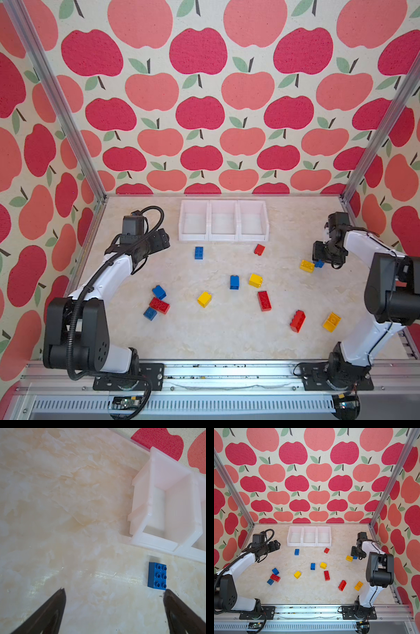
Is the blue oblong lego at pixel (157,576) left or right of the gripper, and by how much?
With respect to the gripper tips, the lateral displacement of the blue oblong lego at pixel (157,576) is 3.5 inches to the right.
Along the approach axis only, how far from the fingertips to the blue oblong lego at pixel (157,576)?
In the gripper's forward direction, the gap from the tips to the blue oblong lego at pixel (157,576) measures 4.2 inches.
